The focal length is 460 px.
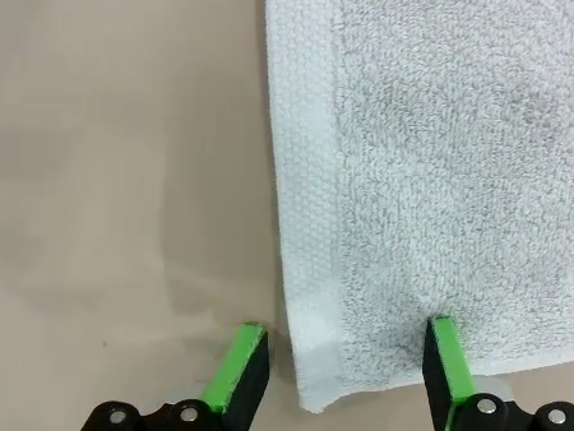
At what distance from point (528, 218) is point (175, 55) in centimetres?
11.7

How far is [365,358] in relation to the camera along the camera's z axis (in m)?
0.15

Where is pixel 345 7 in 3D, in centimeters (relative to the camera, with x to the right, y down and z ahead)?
(1.4, -5.5, 11.3)

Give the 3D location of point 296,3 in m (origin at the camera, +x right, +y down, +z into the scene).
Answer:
(0.002, -0.056, 0.113)

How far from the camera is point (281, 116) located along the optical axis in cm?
12.4

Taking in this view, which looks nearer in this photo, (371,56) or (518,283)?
(371,56)

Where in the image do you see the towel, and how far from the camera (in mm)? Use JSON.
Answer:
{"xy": [494, 128], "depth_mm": 124}

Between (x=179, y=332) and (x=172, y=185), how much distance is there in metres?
0.05

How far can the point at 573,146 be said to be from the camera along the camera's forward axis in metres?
0.12

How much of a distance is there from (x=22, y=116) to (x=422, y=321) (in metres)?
0.14

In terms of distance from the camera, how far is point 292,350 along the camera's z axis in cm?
14.9

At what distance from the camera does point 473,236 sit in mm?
135

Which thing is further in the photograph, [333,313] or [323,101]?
[333,313]

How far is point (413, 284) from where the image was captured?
0.14m

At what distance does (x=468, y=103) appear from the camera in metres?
0.12

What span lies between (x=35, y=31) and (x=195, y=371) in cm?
12.2

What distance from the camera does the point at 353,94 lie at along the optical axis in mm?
122
